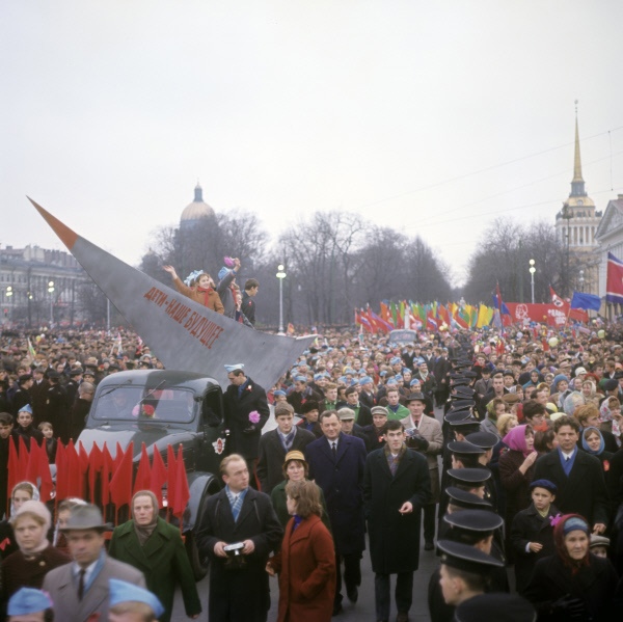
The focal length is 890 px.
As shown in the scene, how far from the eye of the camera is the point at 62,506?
6336 mm

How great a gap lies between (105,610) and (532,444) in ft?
17.4

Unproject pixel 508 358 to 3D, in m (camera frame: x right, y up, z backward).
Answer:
(5.29, -1.29, -23.84)

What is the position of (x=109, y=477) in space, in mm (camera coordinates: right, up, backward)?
(-1984, -1632, -8703)

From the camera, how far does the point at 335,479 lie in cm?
846

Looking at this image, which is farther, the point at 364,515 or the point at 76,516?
the point at 364,515

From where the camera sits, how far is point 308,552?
20.4 feet

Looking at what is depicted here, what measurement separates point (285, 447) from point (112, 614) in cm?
588

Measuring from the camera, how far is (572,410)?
10914 mm

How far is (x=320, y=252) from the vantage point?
3140 inches

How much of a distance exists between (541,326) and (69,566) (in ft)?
137

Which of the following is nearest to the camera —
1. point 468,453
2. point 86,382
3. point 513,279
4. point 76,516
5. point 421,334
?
point 76,516

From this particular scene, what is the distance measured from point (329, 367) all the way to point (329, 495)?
13017 mm

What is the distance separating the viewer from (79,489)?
8.53 meters

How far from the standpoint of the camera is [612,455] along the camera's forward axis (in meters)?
8.64

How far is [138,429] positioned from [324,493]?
8.40 ft

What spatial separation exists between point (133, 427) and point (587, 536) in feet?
19.1

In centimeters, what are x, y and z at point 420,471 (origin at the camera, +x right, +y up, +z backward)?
(99, -146, -805)

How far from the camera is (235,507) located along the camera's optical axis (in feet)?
21.3

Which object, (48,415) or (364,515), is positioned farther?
(48,415)

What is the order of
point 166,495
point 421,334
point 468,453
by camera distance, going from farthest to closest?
point 421,334, point 166,495, point 468,453

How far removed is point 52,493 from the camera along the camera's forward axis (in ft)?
29.1

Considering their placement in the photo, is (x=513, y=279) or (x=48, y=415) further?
(x=513, y=279)
